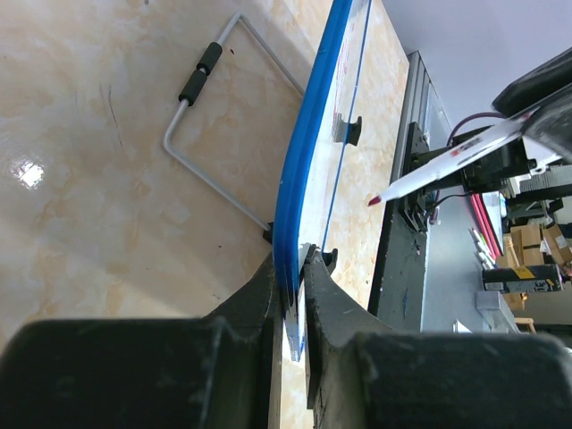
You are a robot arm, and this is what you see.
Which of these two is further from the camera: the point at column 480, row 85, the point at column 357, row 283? The point at column 480, row 85.
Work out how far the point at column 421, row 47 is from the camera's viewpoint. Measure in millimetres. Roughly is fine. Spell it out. Six hundred ninety-five millimetres.
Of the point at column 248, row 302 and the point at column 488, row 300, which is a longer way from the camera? The point at column 488, row 300.
